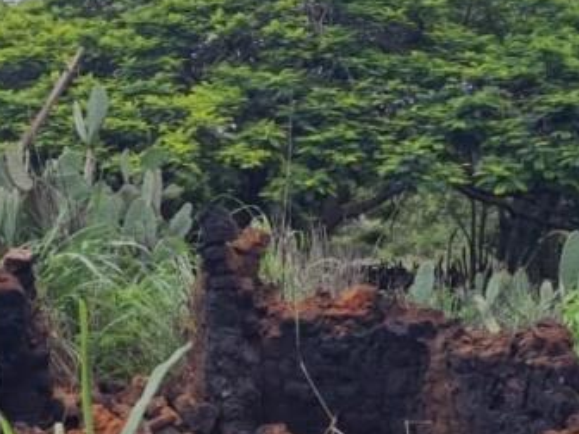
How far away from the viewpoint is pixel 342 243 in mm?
10250

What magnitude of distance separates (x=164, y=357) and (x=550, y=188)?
6.89m

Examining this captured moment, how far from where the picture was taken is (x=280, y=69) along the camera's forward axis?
12.7 meters

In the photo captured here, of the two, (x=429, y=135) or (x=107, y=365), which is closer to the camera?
(x=107, y=365)

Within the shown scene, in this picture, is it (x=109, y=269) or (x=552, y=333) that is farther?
(x=109, y=269)

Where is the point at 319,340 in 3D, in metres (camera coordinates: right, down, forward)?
(0.10, 0.42, 4.46)

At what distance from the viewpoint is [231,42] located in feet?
43.5

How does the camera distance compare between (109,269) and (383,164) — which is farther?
(383,164)

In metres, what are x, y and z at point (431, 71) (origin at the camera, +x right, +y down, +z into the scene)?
(1.32, -1.36, 12.22)

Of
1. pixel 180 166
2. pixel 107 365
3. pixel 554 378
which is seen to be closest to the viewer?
pixel 554 378

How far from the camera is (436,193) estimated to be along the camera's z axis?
38.5 ft

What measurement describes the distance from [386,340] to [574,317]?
177 centimetres

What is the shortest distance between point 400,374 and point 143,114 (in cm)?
817

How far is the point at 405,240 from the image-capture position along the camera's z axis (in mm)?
14581

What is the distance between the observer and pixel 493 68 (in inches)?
470

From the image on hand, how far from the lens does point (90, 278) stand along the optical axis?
5.87m

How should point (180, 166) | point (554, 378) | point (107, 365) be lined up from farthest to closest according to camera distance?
point (180, 166) → point (107, 365) → point (554, 378)

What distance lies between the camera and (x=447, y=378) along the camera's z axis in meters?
4.23

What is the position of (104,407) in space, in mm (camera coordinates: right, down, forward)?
(-469, 485, 3364)

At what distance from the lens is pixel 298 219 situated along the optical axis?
39.6 ft

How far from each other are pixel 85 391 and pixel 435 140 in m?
9.45

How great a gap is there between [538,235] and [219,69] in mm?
3386

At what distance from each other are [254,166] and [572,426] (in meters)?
8.26
